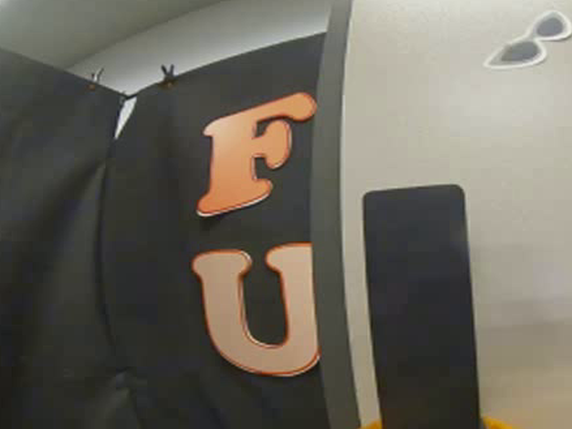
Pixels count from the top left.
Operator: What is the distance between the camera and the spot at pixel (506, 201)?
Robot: The camera is 144 mm from the spot at pixel (506, 201).
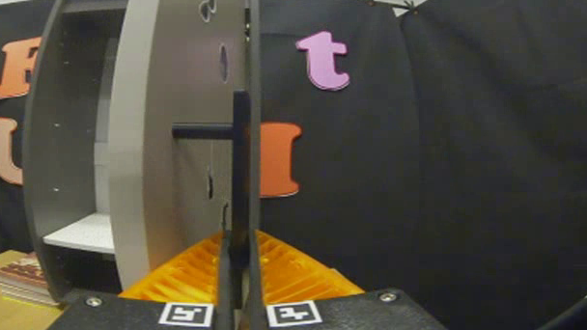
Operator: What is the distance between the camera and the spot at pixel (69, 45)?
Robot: The camera is 431 mm from the spot at pixel (69, 45).
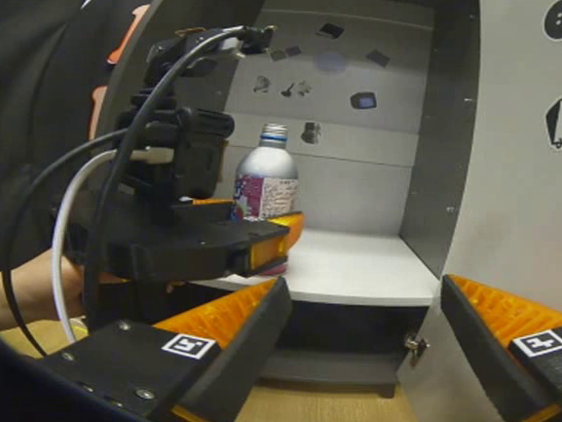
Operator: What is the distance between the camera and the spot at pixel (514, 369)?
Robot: The camera is 60 mm from the spot at pixel (514, 369).
